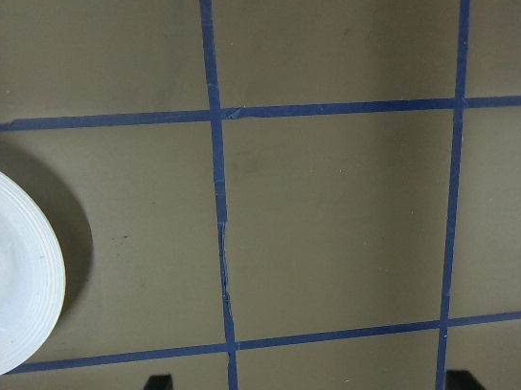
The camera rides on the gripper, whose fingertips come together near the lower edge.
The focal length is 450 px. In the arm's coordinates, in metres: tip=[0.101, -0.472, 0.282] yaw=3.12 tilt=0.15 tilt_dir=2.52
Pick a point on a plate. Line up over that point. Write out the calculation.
Plate: pixel (14, 265)
Where the gripper would land: (249, 224)
Offset right in the image ~ -0.216 m
Offset up in the image ~ -0.024 m
Image right, in the arm's axes = (cos(yaw), sin(yaw)) = (cos(3.12), sin(3.12)) = (-1.000, 0.022)
Image up, in the arm's axes = (-sin(yaw), cos(yaw)) = (-0.022, -1.000)
Move = offset right * image right + offset up * image up = -0.216 * (-1.000, 0.022) + (-0.024) * (-0.022, -1.000) = (0.217, 0.019) m
New position = tip + move = (0.101, -0.472) + (0.217, 0.019) = (0.318, -0.453) m
Length of the move = sqrt(0.217**2 + 0.019**2) = 0.218 m
Lined up before moving (within 0.02 m)? 0.218 >= 0.02, so no
